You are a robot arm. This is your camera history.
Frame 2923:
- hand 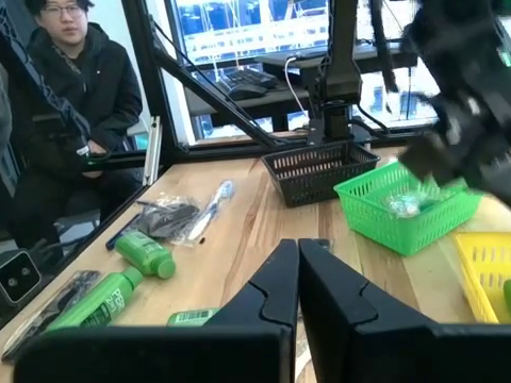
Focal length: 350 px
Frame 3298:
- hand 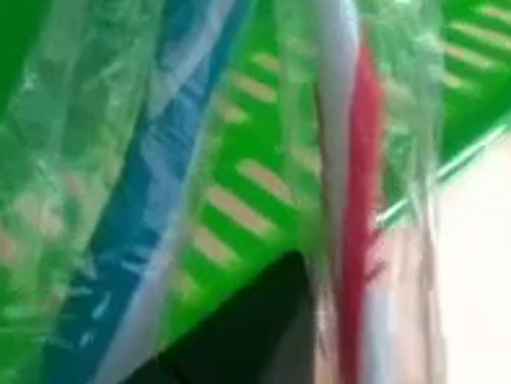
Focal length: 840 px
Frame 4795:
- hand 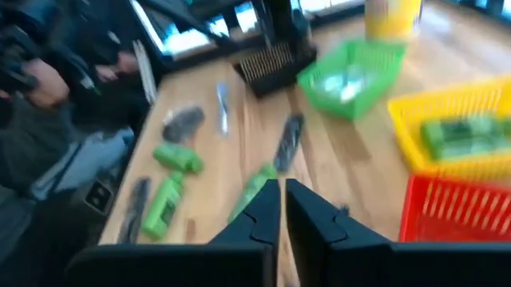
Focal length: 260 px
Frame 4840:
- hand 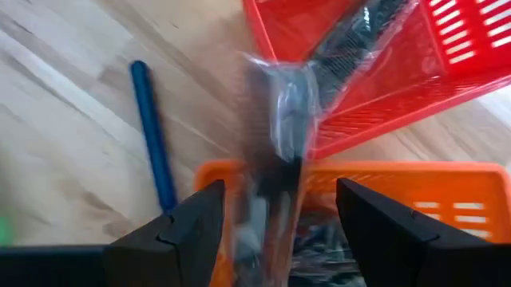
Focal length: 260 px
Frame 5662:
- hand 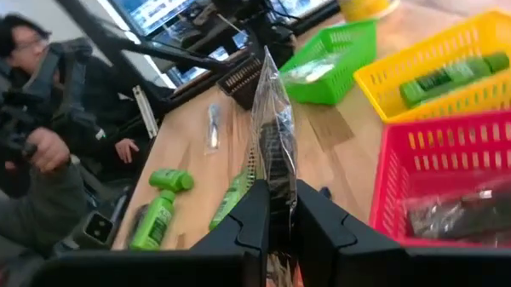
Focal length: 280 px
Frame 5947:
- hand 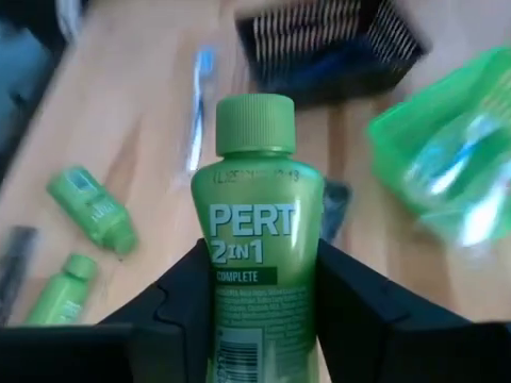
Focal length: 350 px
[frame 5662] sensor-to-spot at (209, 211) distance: 37.3 centimeters
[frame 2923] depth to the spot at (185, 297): 35.2 centimeters
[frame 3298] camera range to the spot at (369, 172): 9.2 centimeters
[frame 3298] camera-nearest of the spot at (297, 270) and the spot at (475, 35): the spot at (297, 270)
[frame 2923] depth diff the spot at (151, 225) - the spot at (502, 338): 45.7 centimeters
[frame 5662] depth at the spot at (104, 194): 163.2 centimeters
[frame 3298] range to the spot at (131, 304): 9.6 centimeters
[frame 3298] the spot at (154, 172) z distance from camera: 9.6 centimeters
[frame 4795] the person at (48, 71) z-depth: 62.7 centimeters
